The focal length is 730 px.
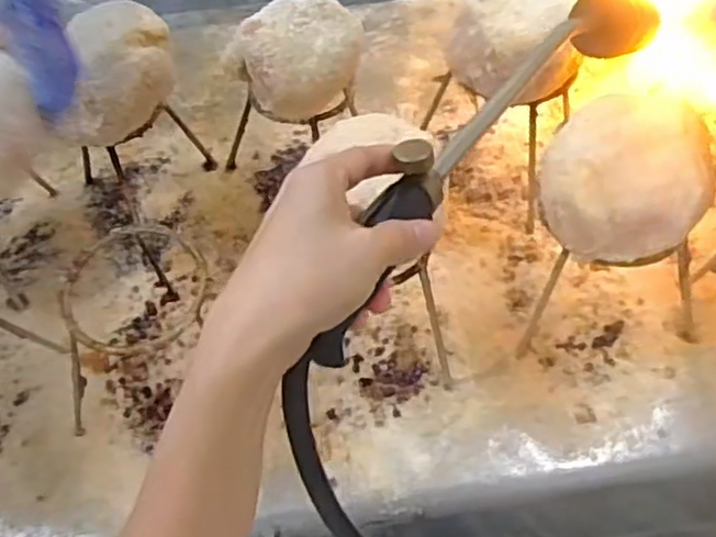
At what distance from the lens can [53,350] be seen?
707 millimetres

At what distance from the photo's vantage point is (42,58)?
0.485 m

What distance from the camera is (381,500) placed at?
648 millimetres

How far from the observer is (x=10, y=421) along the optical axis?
0.691 m

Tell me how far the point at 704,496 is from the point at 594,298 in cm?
79.8

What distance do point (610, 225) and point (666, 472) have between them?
0.254 meters

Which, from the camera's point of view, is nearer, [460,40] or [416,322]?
[460,40]

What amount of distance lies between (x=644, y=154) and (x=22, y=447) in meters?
0.592

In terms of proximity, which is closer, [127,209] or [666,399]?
[666,399]

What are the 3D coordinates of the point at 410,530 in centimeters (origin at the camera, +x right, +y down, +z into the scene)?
(9.3, 47.8, 141.3)

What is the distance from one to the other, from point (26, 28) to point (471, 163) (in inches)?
20.56

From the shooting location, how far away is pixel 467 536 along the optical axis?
1359 mm

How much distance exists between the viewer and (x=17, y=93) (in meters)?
0.450

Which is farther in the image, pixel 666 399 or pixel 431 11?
pixel 431 11

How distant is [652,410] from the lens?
2.209 ft

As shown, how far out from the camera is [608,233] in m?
0.548

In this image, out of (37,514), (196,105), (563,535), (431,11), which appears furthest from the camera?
(563,535)

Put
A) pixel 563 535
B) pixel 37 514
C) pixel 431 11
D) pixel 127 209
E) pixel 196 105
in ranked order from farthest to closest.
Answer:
pixel 563 535 → pixel 431 11 → pixel 196 105 → pixel 127 209 → pixel 37 514

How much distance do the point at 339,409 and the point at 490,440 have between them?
136 millimetres

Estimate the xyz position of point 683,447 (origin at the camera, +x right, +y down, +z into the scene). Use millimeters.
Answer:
(278, 150, 664)

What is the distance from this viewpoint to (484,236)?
789 mm

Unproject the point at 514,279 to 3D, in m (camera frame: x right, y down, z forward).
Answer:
(0.157, 0.008, 0.758)

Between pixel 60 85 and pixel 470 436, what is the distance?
0.444 metres
